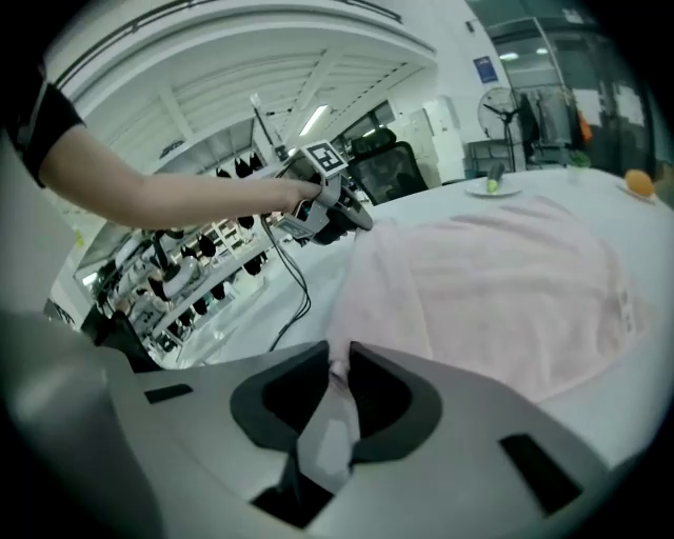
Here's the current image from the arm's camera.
Q: Which is the closer of the two, the surface at (424, 196) or the surface at (457, 320)?
A: The surface at (457, 320).
Q: Depth check: is the surface at (405, 182) in front of the surface at (336, 252) from the camera's point of view? True or false?
A: False.
Q: From where the camera stands, is the surface at (424, 145) or the surface at (378, 190) closer?
A: The surface at (378, 190).
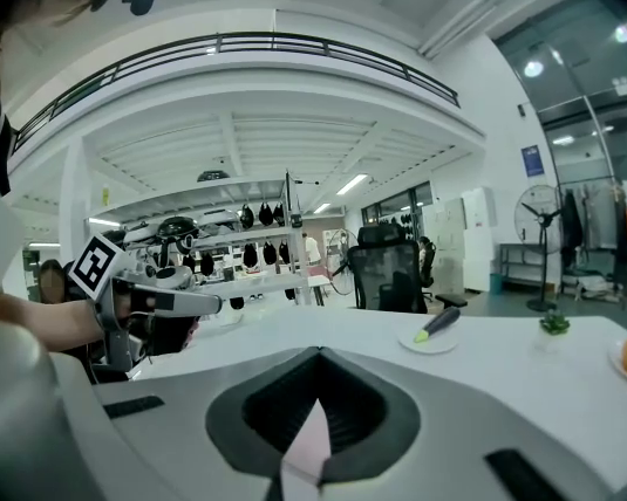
Q: Which is the closer of the two, the surface at (205, 132) or the surface at (414, 201)?
A: The surface at (205, 132).
Q: Depth check: is the surface at (436, 192) in front of the surface at (342, 143) from the camera's point of view? True or false?
A: False.
Q: From where the camera stands, is the surface at (285, 109) or the surface at (436, 201) closer?
A: The surface at (285, 109).
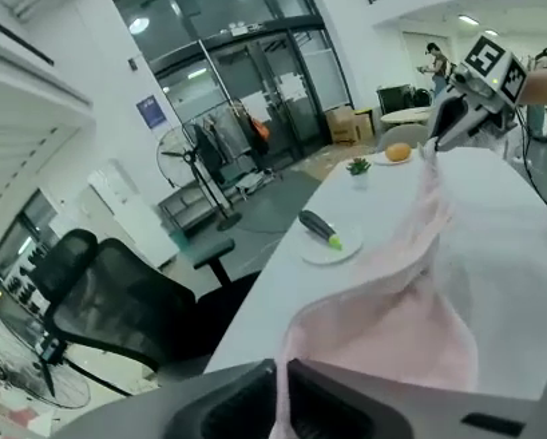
Q: Which is the closer of the two, the surface at (280, 75) or the surface at (91, 271)?
A: The surface at (91, 271).
Q: Depth check: is the surface at (309, 184) in front of the surface at (241, 177) from the camera's point of view? True or false?
A: True.
Q: From where the camera stands, is the surface at (163, 103) or the surface at (262, 113) closer?
A: The surface at (163, 103).
